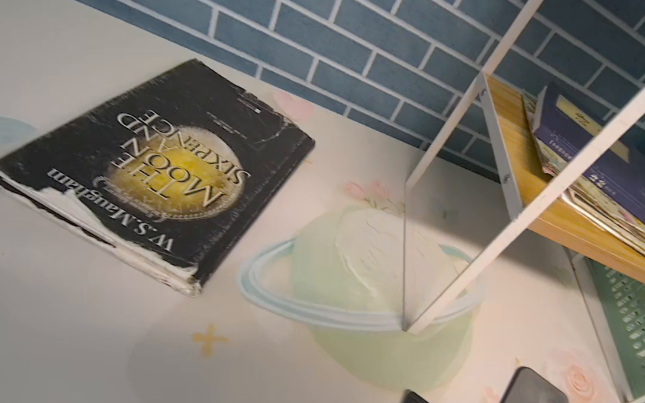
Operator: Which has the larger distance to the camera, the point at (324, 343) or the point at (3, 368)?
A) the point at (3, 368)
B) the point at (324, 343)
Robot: B
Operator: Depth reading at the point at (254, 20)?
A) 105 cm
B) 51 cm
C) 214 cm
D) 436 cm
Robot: B
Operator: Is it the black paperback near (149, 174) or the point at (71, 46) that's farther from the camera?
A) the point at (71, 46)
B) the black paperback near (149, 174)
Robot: A
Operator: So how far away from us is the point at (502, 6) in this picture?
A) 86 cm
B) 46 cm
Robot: B
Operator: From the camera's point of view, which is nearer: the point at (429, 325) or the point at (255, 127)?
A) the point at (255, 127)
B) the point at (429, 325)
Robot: B
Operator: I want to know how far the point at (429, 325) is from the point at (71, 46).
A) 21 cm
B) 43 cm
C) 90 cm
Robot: B
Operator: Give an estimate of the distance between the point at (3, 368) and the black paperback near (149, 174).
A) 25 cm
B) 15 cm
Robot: B
